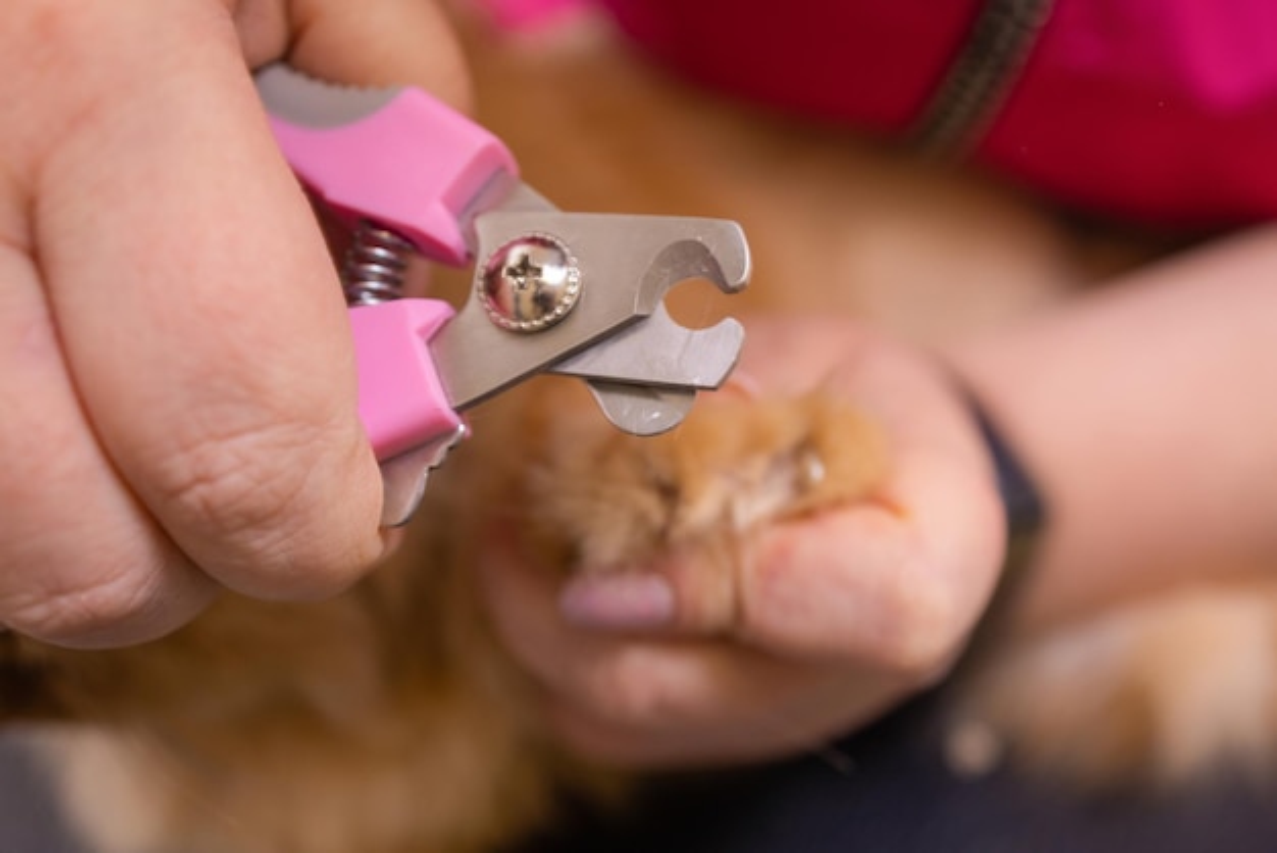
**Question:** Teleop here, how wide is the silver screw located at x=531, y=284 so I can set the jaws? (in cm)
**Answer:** 1.2

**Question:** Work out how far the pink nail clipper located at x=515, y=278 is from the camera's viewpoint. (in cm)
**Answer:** 23.6

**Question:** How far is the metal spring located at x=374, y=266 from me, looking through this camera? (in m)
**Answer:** 0.242

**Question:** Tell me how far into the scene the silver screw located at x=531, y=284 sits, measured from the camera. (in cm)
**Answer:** 23.5

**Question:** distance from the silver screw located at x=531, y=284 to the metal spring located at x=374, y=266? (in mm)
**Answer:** 20

